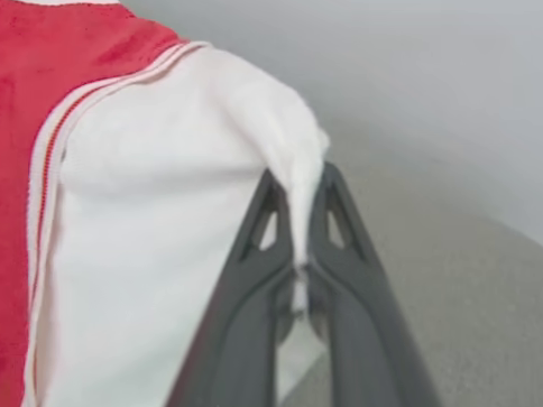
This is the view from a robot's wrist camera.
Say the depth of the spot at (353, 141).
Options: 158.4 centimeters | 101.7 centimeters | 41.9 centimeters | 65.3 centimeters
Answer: 65.3 centimeters
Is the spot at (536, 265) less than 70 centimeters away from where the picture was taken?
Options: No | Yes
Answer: Yes
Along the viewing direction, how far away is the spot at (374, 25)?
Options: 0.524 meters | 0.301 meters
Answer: 0.524 meters
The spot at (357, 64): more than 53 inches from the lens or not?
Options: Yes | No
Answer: No
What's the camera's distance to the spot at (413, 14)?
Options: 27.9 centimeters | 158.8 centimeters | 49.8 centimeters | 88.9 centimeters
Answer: 49.8 centimeters
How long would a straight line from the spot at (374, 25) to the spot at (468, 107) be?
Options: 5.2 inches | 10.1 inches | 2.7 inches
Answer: 5.2 inches
